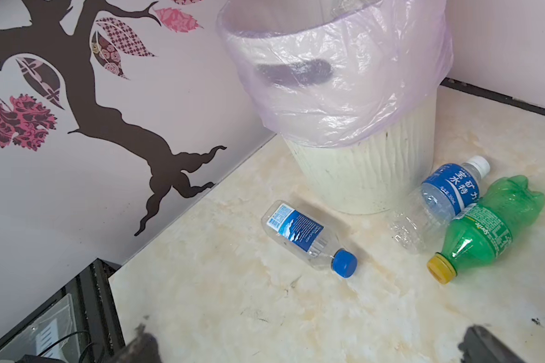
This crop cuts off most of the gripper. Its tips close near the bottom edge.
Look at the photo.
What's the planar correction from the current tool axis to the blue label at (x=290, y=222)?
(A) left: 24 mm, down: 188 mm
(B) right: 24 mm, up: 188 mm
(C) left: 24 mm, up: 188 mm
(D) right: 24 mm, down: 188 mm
A
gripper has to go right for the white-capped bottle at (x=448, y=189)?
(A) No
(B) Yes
B
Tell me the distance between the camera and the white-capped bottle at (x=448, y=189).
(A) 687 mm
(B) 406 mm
B
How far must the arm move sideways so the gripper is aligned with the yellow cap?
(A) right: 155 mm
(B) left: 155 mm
A
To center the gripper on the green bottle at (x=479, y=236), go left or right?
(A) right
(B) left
A
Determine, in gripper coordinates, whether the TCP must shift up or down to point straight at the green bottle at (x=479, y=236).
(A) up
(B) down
B
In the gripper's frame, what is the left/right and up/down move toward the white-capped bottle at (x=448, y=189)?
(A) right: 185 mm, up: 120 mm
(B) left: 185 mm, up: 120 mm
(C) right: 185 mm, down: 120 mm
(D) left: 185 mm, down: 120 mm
C
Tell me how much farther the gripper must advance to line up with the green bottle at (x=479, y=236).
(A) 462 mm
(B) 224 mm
B
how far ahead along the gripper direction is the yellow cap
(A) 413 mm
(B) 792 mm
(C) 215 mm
C
